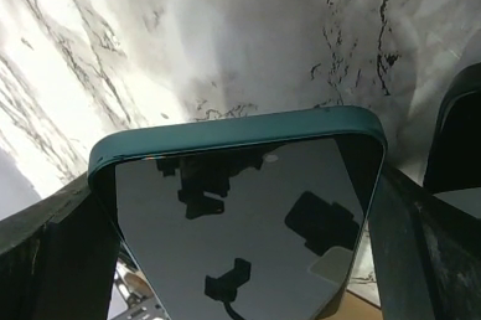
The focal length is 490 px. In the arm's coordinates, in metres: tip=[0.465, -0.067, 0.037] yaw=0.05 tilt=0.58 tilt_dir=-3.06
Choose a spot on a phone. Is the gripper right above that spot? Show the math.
Phone: pixel (238, 215)
Going straight down, the gripper lands at: (248, 167)
Error right in the image ≈ 0.008 m (measured in the arm's xy plane; from this camera angle, the point appears left of the landing spot)
Error up in the image ≈ 0.004 m
Image right, in the arm's axes = (cos(yaw), sin(yaw)) = (cos(0.05), sin(0.05)) = (0.999, 0.050)
Image up, in the arm's axes = (-sin(yaw), cos(yaw)) = (-0.050, 0.999)
Move = error right × image right + error up × image up = 0.008 × (0.999, 0.050) + 0.004 × (-0.050, 0.999) = (0.008, 0.004) m
New position = tip + move = (0.465, -0.067) + (0.008, 0.004) = (0.473, -0.063) m
Length of the move = √(0.008² + 0.004²) = 0.009 m
Lined up (within 0.02 m)? 0.009 < 0.02, so yes
